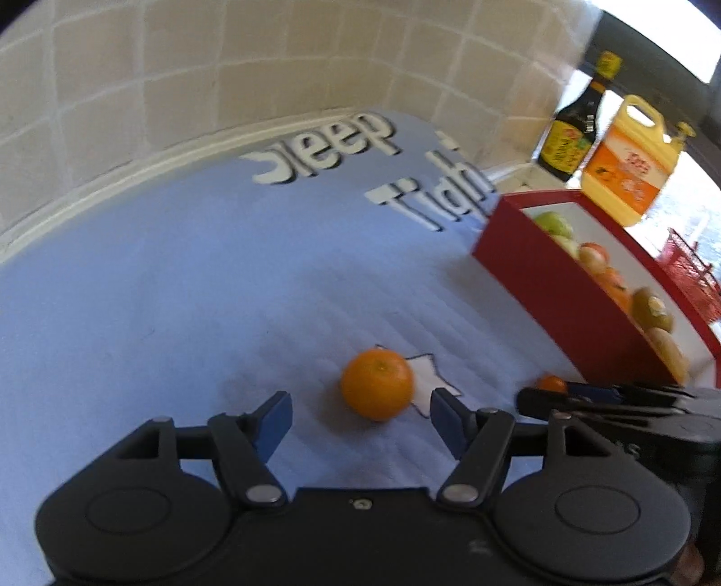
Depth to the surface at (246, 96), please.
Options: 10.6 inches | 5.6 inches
10.6 inches
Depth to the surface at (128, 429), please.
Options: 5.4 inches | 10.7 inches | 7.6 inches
5.4 inches
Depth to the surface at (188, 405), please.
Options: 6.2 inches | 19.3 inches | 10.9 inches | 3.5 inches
6.2 inches
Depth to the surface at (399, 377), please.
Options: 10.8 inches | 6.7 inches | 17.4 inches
6.7 inches
